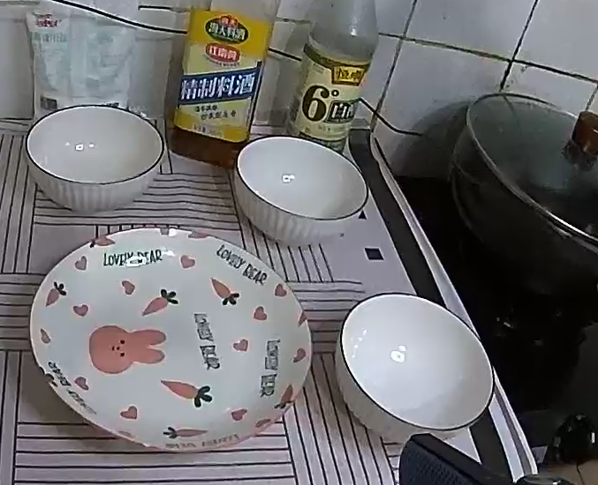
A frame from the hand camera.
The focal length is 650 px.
In the real scene, the spot at 136,472 and the spot at 201,241 are separated by 20 cm, point to point.
The distance from the camera to the spot at 442,261 is 69 cm.
The spot at 71,47 is at a depth of 56 cm.
Along the camera's viewing axis, the spot at 201,241 is 53 cm out.
